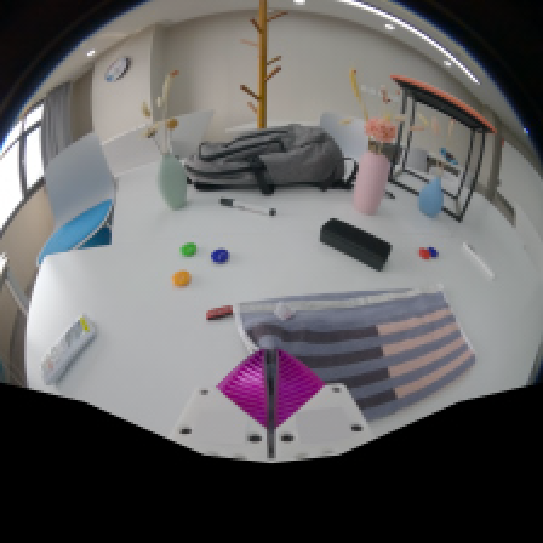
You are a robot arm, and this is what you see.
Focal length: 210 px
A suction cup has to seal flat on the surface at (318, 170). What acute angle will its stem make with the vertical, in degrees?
87
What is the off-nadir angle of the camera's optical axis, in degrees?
45
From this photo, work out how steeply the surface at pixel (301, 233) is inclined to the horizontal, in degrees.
0
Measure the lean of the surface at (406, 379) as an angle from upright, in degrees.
86
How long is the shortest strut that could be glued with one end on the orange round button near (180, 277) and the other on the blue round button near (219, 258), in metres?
0.048
